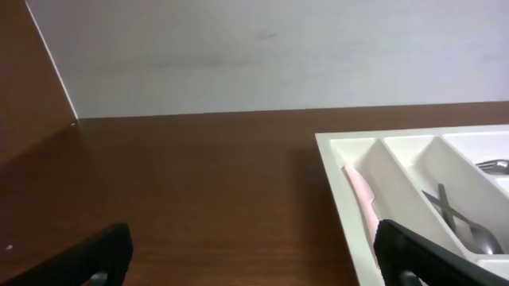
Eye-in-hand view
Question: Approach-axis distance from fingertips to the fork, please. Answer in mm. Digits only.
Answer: 249

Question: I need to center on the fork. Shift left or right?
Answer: right

